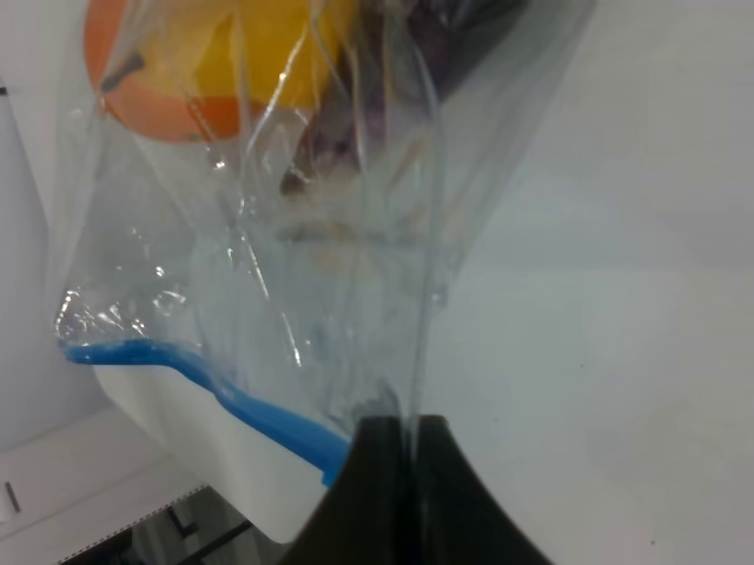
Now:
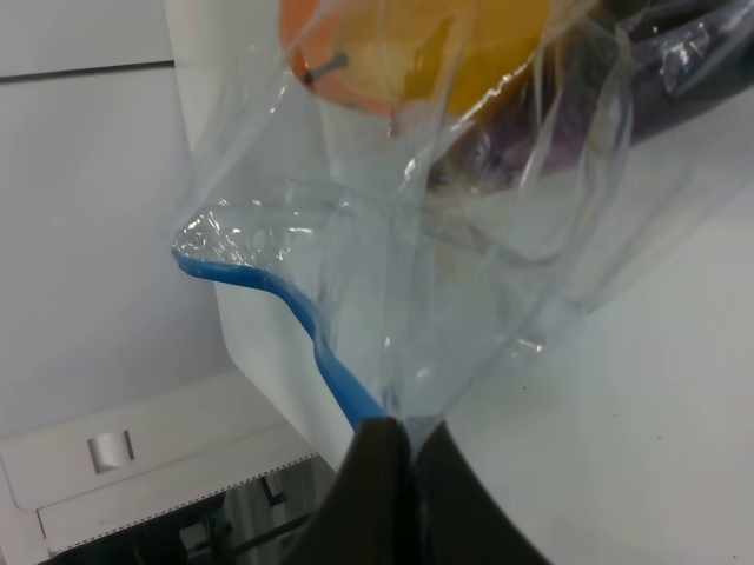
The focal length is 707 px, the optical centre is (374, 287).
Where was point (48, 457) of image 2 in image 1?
out of view
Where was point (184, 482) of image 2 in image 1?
[79, 527]
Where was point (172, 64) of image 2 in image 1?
[5, 91]
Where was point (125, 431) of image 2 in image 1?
[6, 483]
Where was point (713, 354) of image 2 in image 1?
[529, 338]
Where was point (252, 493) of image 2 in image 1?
[161, 527]
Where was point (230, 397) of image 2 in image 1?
[119, 432]
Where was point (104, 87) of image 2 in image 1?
out of view
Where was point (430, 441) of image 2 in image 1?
on the gripper
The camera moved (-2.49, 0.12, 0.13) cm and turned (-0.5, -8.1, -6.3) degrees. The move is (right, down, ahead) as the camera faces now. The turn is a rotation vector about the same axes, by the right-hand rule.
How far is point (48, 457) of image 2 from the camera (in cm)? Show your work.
In image 1: out of view, so can't triangulate
Depth by eye ≈ 111.1 cm
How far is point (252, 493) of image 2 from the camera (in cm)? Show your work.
In image 1: (161, 527)
Lens distortion: small
With the camera's turn undone = (161, 527) rotated by (0.5, 8.1, 6.3) degrees = (243, 494)
Disparity in x = 243 - 252 = -9 px, too small to triangulate
Depth by eye ≈ 252.5 cm
